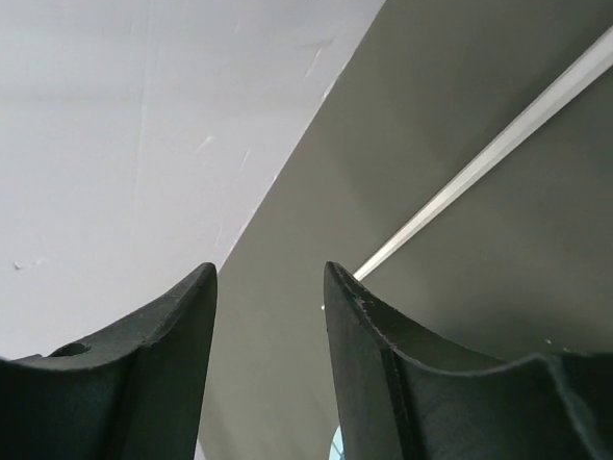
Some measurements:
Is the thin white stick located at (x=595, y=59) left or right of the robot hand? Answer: right
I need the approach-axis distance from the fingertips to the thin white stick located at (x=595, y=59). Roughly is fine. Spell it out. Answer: one inch
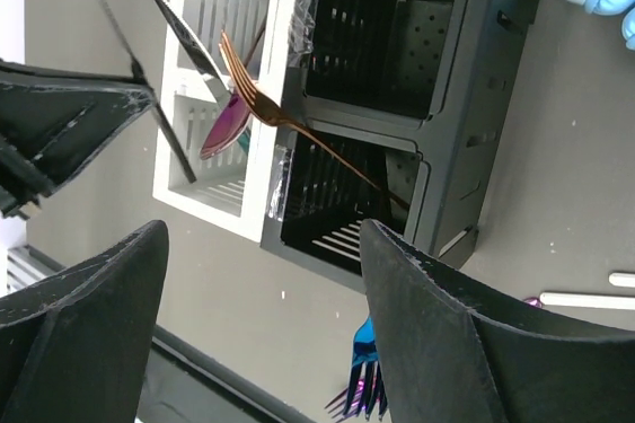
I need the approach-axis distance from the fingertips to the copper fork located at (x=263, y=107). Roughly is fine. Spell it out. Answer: four inches
